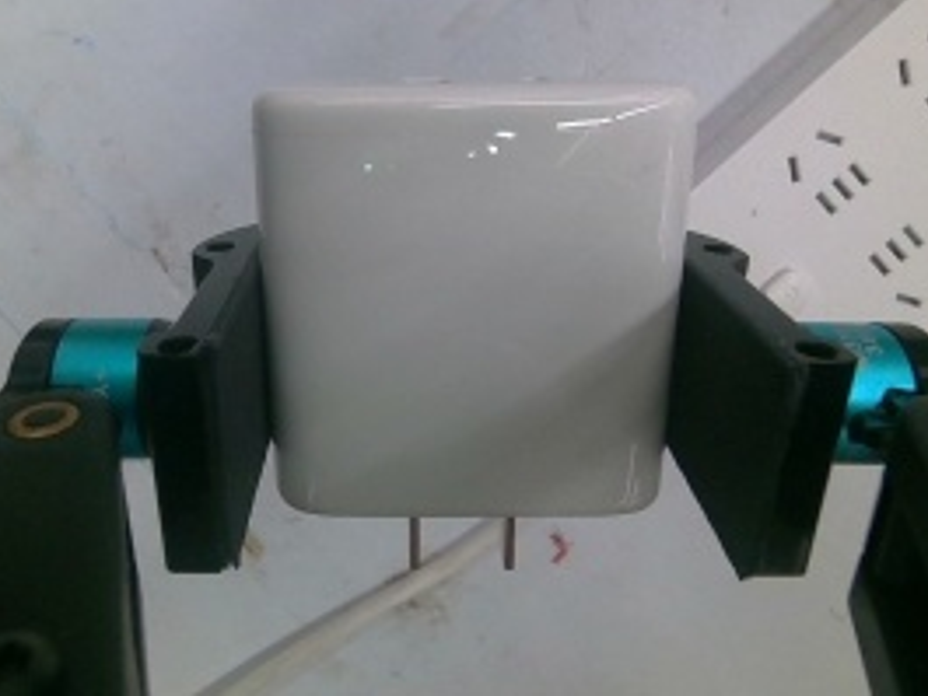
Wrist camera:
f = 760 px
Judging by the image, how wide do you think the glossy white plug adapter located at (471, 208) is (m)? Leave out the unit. 0.050
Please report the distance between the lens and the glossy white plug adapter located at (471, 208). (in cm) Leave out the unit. 8.9
